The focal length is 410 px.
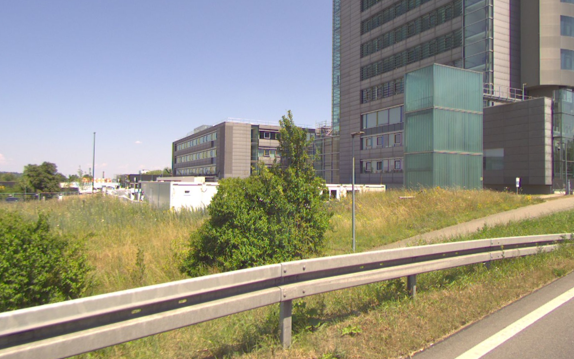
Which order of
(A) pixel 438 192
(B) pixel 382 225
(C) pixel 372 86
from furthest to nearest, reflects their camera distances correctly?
(C) pixel 372 86
(A) pixel 438 192
(B) pixel 382 225

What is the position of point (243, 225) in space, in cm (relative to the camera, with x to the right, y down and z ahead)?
(-165, 166, 1542)

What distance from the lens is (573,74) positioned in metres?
44.0

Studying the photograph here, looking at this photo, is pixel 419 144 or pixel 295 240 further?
pixel 419 144

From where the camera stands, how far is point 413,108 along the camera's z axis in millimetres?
34972

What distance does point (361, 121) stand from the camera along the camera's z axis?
210 ft

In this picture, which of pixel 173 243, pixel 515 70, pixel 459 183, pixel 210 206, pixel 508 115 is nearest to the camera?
pixel 210 206

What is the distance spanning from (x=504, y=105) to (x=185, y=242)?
3629 centimetres

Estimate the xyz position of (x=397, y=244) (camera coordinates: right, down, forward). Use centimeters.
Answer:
(510, 287, 1916)

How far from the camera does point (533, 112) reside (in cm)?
3900

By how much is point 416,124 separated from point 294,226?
21830 millimetres

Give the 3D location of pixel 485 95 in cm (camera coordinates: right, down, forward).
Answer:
(1913, -777, 4002)

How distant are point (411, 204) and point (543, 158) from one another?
17915 mm

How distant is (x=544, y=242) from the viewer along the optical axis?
743 centimetres

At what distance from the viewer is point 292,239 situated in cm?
1623

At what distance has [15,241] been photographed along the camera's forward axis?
10853 mm

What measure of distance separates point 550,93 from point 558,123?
29.8ft

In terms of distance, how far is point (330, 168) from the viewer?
71416mm

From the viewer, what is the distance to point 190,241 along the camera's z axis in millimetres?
15681

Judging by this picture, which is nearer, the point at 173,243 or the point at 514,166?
the point at 173,243

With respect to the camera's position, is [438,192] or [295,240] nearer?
[295,240]

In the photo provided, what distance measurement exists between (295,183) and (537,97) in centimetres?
3277

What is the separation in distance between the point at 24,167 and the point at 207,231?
244ft
